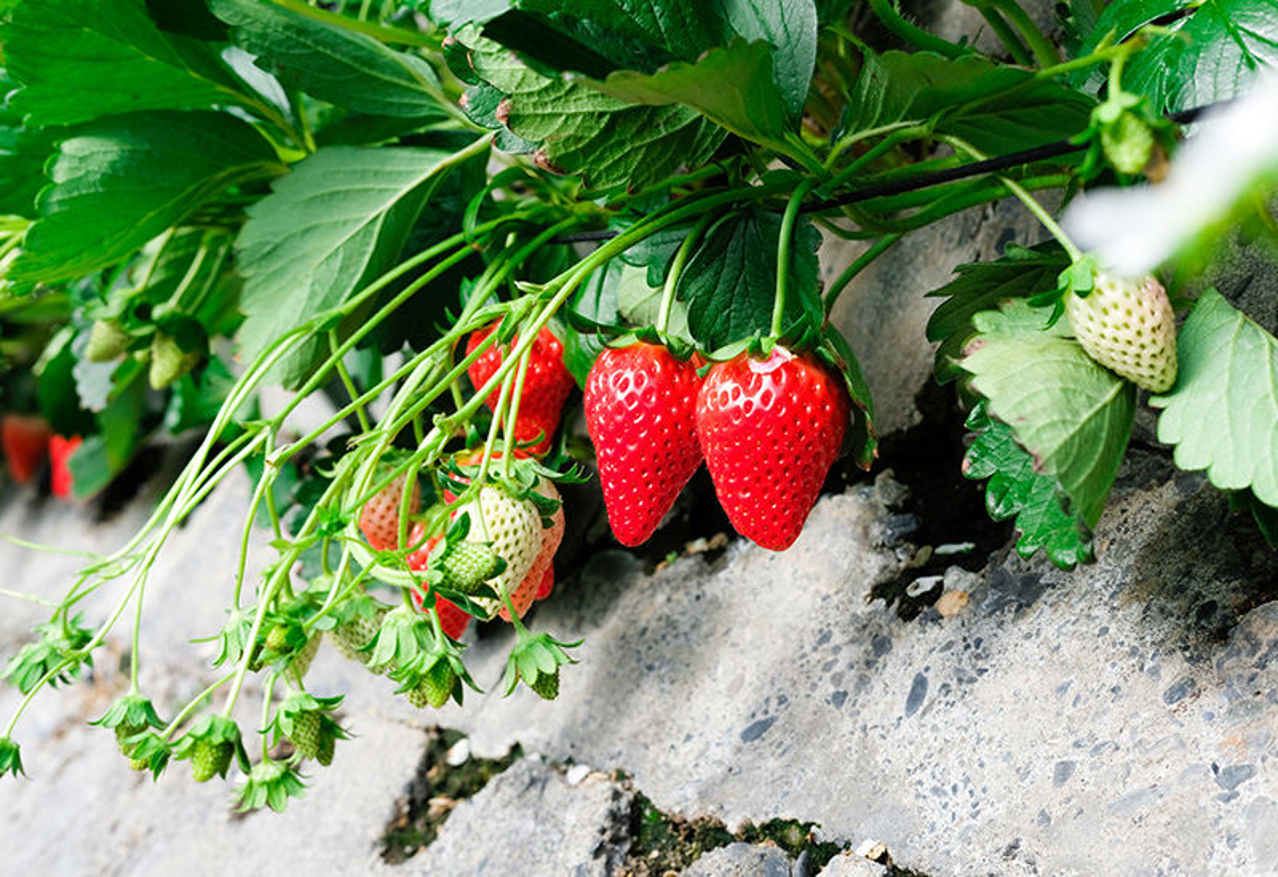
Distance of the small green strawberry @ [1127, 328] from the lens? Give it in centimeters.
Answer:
Approximately 29 cm.
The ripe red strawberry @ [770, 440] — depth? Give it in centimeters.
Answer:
Approximately 32 cm.
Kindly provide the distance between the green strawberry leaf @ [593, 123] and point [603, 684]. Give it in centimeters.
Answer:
Approximately 20 cm.
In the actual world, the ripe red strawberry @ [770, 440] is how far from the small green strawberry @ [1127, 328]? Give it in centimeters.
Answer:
Approximately 8 cm.
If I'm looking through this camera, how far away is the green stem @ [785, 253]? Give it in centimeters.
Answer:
Approximately 34 cm.
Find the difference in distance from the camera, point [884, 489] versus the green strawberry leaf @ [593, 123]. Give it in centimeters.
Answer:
Approximately 10 cm.
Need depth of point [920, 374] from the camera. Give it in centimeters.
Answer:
Approximately 43 cm.
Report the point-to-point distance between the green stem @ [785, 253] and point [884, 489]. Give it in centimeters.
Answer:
Approximately 11 cm.
